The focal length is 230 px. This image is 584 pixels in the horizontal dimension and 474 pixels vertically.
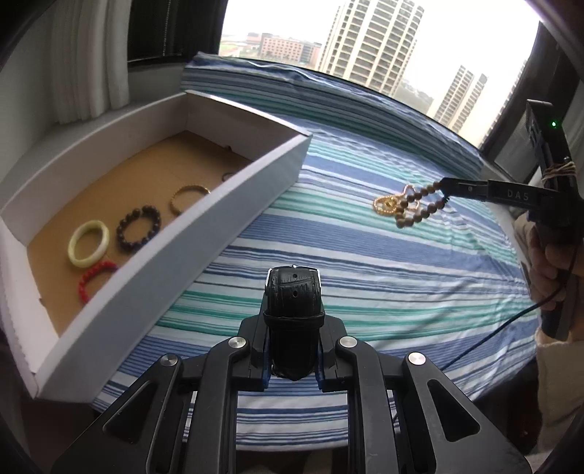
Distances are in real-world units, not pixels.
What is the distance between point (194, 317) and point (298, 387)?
13.8 centimetres

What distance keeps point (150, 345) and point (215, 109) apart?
1.348 ft

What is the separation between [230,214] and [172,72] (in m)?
0.629

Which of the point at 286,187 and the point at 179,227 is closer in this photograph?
the point at 179,227

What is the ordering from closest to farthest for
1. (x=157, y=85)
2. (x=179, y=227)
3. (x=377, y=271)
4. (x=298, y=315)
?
(x=298, y=315) → (x=179, y=227) → (x=377, y=271) → (x=157, y=85)

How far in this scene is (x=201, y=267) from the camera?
0.253 meters

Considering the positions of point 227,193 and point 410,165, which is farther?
point 410,165

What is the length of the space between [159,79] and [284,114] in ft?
1.448

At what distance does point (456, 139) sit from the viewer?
653 mm

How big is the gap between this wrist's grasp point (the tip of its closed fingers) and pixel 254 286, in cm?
14.5

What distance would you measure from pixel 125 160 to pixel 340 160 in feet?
1.560

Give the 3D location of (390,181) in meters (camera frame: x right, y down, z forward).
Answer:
(0.246, -0.146, 0.501)

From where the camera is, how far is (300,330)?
75 millimetres

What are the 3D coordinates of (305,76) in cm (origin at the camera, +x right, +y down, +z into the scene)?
(4.7, -49.3, 54.1)

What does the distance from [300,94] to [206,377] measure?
0.692 m

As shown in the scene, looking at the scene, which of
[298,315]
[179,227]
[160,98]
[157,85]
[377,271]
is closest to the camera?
[298,315]

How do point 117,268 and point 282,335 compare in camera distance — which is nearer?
point 282,335

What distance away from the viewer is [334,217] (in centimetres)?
37.2

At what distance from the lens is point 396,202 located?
439 mm

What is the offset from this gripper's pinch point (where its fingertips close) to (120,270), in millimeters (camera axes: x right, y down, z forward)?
(-135, -11, 12)

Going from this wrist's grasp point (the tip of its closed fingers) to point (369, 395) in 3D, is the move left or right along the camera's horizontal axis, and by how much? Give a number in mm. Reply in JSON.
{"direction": "right", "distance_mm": 23}

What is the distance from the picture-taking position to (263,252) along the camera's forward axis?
0.982 feet

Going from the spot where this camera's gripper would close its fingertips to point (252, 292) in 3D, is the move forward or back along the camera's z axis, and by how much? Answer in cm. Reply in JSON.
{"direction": "forward", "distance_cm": 13.2}

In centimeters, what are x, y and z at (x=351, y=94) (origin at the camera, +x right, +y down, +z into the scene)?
(18.6, -44.4, 56.2)

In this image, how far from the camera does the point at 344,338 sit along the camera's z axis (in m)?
0.079

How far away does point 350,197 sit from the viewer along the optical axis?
41.9cm

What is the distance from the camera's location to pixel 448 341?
0.273m
